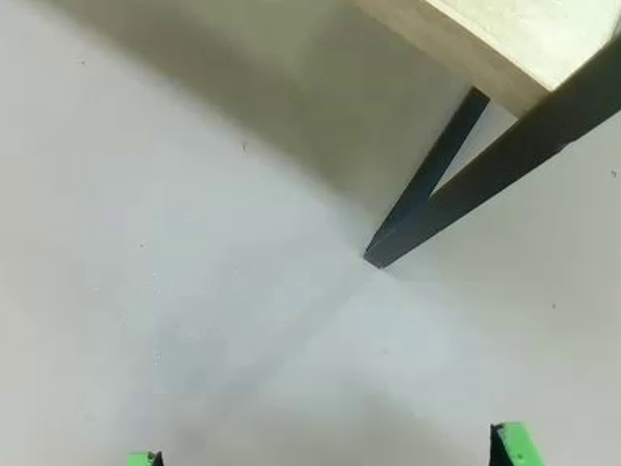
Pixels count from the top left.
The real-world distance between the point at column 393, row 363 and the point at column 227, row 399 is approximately 6.9 centimeters.
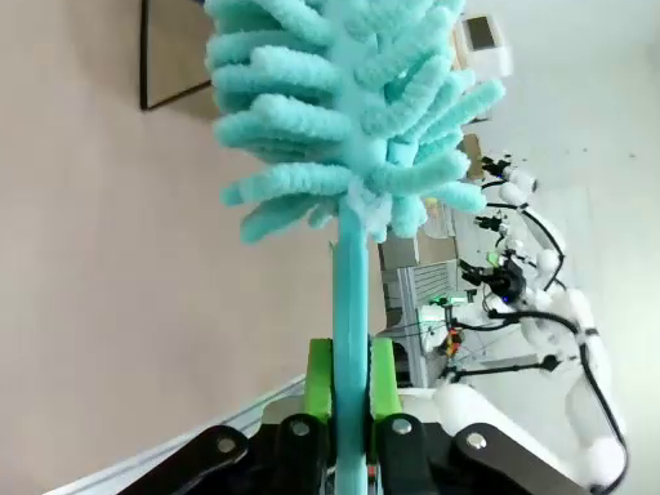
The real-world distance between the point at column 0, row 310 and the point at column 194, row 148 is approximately 36.0 centimeters.
